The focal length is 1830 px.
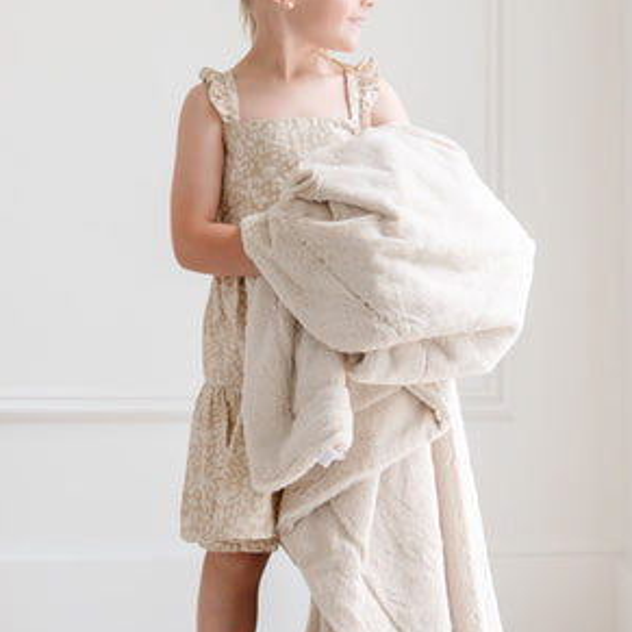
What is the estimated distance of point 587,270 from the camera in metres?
3.05

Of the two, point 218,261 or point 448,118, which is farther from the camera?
point 448,118

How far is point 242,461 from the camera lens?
219cm

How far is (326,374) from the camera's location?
2.05 metres

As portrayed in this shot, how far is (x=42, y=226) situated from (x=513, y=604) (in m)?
1.00

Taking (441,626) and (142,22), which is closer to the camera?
(441,626)

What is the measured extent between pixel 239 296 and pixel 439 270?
0.31 metres

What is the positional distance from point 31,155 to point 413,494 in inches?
43.9

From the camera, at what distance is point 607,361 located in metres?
3.05

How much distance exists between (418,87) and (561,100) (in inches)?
9.4

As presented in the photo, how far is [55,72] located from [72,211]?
0.74 ft

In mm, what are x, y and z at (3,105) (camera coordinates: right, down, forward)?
(-509, -342, 3001)

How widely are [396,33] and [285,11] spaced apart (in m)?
0.83

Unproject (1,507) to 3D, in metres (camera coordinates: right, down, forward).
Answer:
(-0.52, 0.31, 3.00)

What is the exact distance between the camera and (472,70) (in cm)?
305

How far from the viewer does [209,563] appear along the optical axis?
7.39 ft

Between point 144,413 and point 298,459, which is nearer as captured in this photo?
point 298,459

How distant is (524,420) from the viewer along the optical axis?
3053 mm

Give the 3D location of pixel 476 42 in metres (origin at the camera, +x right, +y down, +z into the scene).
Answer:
(0.27, -0.45, 3.05)

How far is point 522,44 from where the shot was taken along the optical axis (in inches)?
120

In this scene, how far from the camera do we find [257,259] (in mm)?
2103
